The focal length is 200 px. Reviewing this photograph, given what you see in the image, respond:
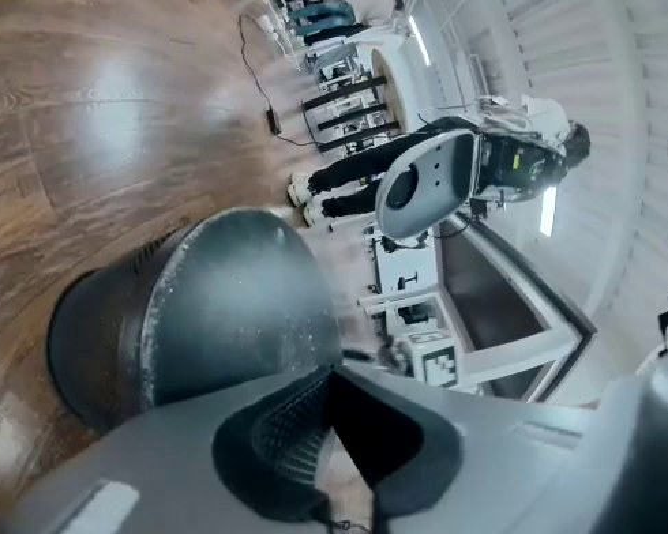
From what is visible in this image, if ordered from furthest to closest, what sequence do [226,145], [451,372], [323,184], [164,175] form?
[323,184] → [226,145] → [164,175] → [451,372]

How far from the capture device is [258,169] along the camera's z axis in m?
0.579

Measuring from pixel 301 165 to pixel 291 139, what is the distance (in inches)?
5.62

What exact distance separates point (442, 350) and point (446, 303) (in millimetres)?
1276

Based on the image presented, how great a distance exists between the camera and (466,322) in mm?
1014

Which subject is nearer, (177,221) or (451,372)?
(451,372)

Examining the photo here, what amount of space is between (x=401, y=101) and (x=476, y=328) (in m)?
1.413

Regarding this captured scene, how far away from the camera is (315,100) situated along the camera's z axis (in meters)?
1.338

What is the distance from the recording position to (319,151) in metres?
1.516

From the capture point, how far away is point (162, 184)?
26.8cm

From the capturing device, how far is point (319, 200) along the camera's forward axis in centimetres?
86.5

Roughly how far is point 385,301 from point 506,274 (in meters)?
1.220

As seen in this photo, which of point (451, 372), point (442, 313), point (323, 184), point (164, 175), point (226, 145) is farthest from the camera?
point (442, 313)

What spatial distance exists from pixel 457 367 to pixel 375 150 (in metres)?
0.723

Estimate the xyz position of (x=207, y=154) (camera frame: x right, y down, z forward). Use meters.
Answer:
(-0.275, -0.246, 0.379)

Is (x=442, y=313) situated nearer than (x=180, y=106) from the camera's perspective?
No

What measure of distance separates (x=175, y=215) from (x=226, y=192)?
162 mm

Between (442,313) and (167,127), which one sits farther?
(442,313)

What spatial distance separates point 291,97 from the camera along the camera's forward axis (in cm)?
110.3

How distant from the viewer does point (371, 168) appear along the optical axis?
69.9cm

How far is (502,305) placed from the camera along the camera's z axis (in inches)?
22.56

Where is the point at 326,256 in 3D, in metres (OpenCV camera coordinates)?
(-0.038, -0.052, 1.046)

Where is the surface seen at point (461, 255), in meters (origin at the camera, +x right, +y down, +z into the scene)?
(0.603, -0.056, 0.885)
